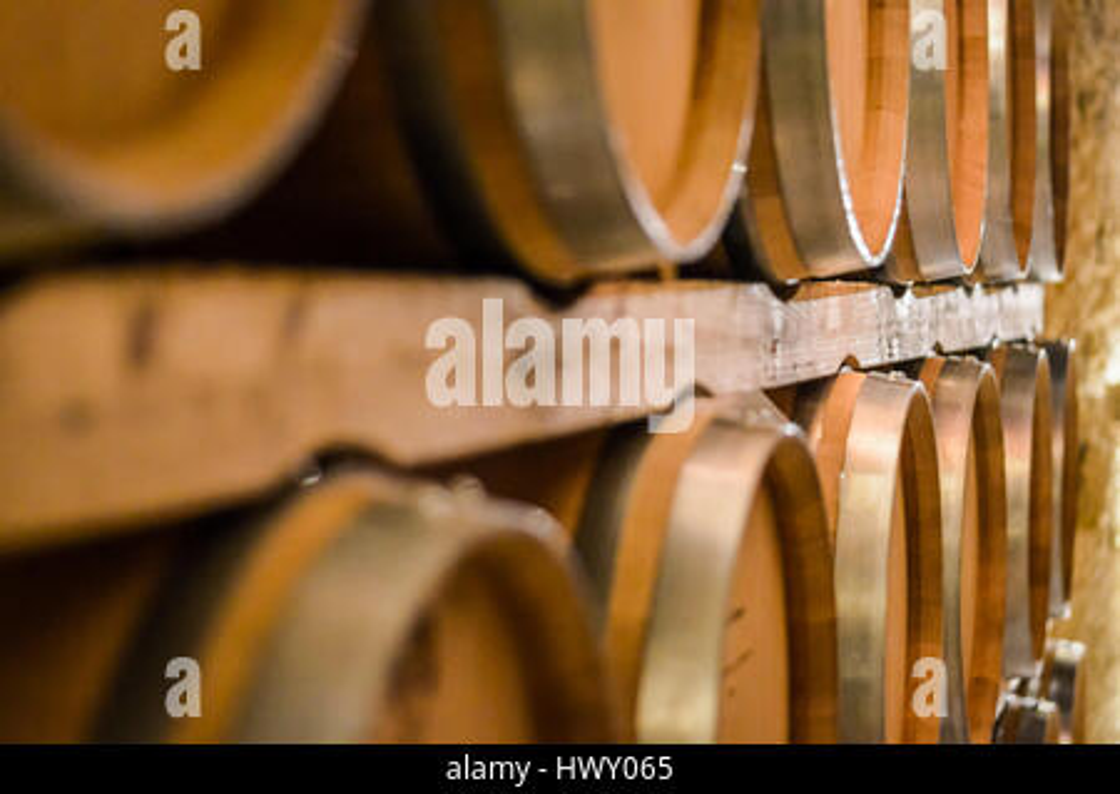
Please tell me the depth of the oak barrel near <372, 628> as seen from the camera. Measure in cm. approx. 167.5 cm
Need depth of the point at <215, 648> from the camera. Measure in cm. approx. 169.2 cm
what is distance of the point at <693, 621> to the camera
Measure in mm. approx. 2263 mm
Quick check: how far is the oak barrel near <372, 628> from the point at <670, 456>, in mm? approx. 843 mm
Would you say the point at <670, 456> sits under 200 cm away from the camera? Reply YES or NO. NO
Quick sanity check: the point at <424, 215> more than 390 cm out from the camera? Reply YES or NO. NO
